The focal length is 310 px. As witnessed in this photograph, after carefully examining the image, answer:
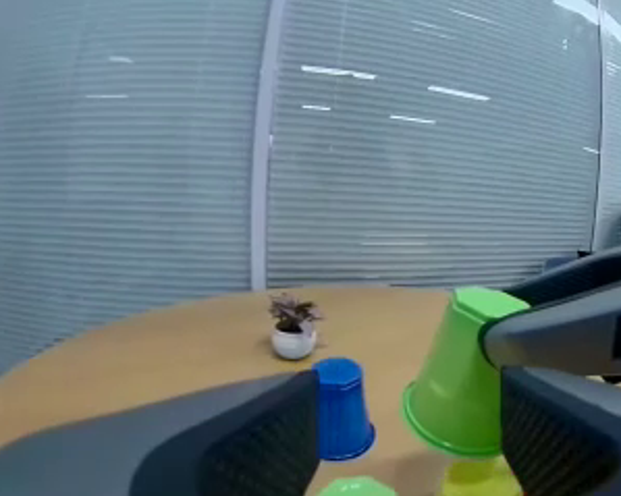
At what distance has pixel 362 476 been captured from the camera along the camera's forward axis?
0.793 ft

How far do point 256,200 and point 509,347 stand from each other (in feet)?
2.300

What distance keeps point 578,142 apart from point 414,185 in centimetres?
62.4

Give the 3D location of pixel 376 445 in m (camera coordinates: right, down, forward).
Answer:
(0.052, 0.191, 0.275)

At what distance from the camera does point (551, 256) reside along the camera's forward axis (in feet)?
2.662

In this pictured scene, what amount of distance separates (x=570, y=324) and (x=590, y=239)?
1.119m

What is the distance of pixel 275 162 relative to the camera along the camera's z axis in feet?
2.532

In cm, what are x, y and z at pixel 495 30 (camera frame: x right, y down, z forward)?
(49.9, -65.7, 68.3)

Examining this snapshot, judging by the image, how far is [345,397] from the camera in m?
0.263

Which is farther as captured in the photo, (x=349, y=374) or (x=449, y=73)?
(x=449, y=73)

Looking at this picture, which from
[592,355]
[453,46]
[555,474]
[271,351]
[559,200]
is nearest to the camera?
[555,474]

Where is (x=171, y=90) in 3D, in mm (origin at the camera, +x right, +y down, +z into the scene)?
(-354, -365, 728)

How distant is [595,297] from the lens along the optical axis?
0.303 feet

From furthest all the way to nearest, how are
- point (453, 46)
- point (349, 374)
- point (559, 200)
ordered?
point (559, 200)
point (453, 46)
point (349, 374)

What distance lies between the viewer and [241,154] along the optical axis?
75.6 centimetres

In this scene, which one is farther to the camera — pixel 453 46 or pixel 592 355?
pixel 453 46

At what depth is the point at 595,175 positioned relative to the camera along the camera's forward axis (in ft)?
2.482

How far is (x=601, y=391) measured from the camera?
0.167 feet

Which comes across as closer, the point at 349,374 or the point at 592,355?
the point at 592,355

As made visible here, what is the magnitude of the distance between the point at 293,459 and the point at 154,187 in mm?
807

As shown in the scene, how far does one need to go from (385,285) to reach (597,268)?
2.133ft

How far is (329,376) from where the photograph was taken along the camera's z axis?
271 mm

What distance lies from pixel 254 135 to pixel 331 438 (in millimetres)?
656
